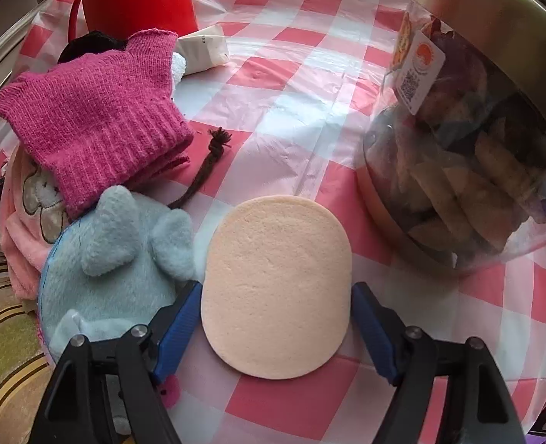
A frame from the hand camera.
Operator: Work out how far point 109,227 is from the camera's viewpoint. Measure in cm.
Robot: Looks like 8.2cm.
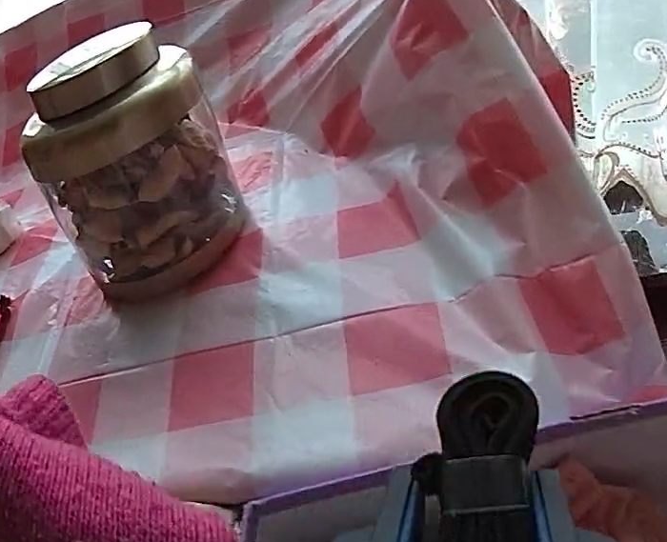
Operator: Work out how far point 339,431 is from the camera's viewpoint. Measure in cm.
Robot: Looks like 29.8cm.
